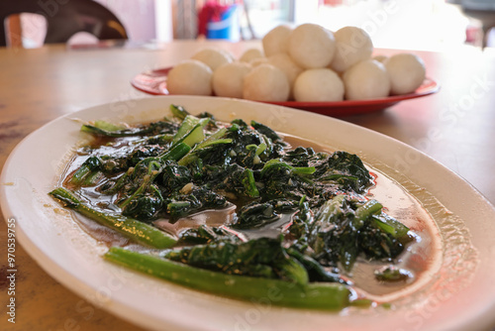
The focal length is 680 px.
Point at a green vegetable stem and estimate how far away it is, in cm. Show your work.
Location: (237, 282)
Edges: (104, 257), (347, 304)
Size in the image = sqrt((347 - 104)^2 + (304 - 257)^2) = 248 px
Actual size ≈ 10.5 cm
Depth = focal length * actual size / size in the image = 680 * 10.5 / 248 = 28.8 cm
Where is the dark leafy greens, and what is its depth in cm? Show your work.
Location: (223, 173)
Edges: (77, 167), (410, 239)
Size in the image = sqrt((410 - 77)^2 + (239 - 167)^2) = 341 px
Actual size ≈ 18.7 cm
Depth = focal length * actual size / size in the image = 680 * 18.7 / 341 = 37.3 cm
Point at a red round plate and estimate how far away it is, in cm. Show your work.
Location: (327, 109)
Edges: (131, 82), (437, 91)
Size in the image = sqrt((437 - 131)^2 + (91 - 82)^2) = 306 px
Actual size ≈ 24.8 cm
Depth = focal length * actual size / size in the image = 680 * 24.8 / 306 = 55.1 cm
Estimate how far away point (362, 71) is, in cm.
53.0
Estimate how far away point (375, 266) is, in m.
0.316
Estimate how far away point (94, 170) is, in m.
0.402
